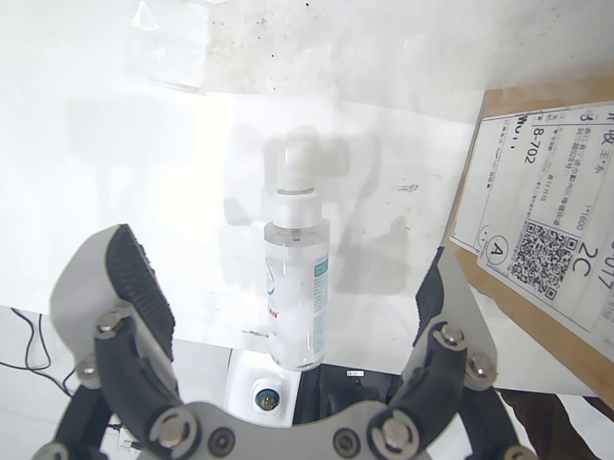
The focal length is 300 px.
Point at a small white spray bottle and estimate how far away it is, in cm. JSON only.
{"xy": [298, 233], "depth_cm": 16.8}
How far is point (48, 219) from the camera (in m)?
0.20
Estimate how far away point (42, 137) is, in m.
0.18
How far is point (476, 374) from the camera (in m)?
0.08
